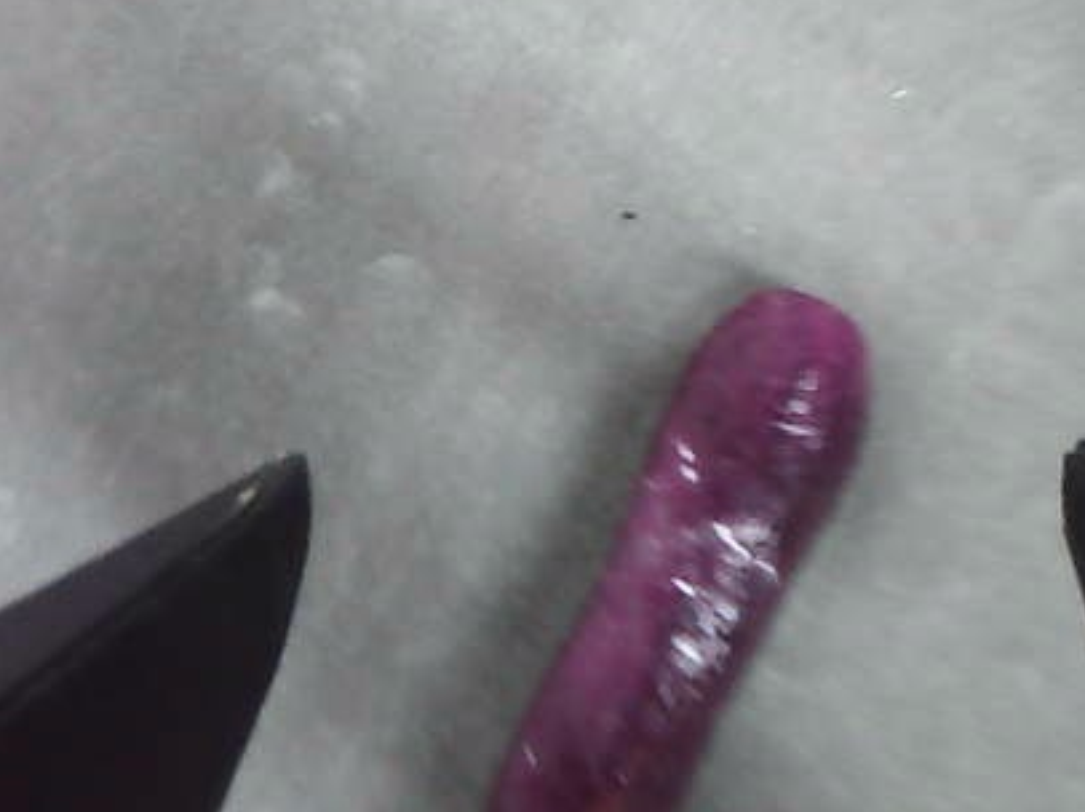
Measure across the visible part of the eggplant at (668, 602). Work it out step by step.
Actual size ≈ 3.4 cm
Edge pixels: (601, 571), (756, 643)
Size in the image = √((756 − 601)² + (643 − 571)²) = 171 px
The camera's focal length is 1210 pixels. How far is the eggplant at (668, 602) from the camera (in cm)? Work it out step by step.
Distance from the camera = focal length × actual size ÷ size in the image = 1210 × 3.4 ÷ 171 = 24.1 cm
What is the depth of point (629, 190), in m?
0.296
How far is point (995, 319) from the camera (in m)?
0.275
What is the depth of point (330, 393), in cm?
29.4
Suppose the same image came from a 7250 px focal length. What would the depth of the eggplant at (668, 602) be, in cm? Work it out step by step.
Distance from the camera = focal length × actual size ÷ size in the image = 7250 × 3.4 ÷ 171 = 144.2 cm
